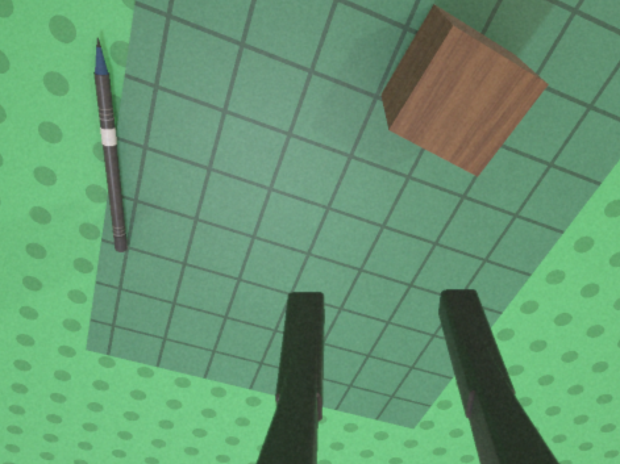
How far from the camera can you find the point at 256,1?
0.239m

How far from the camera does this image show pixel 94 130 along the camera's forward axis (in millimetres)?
280

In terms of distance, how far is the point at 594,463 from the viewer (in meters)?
0.429

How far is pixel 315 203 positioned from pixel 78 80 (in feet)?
0.449

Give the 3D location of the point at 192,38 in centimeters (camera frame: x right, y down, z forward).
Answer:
(-5.6, -9.3, 25.0)

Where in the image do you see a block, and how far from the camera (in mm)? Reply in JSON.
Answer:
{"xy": [458, 92], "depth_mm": 209}

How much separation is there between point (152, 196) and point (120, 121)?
0.045 metres

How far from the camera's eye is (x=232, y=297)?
13.31 inches

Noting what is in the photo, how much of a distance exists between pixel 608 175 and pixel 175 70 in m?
0.242

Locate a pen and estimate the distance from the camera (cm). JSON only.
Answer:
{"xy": [109, 149], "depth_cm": 27.6}

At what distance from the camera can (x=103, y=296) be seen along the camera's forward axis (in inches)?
13.46

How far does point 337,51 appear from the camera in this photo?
249mm

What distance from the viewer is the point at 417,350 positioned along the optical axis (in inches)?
14.10

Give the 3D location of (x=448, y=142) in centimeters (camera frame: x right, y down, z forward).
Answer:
(6.1, -3.9, 22.1)

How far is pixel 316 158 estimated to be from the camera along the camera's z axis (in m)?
0.280
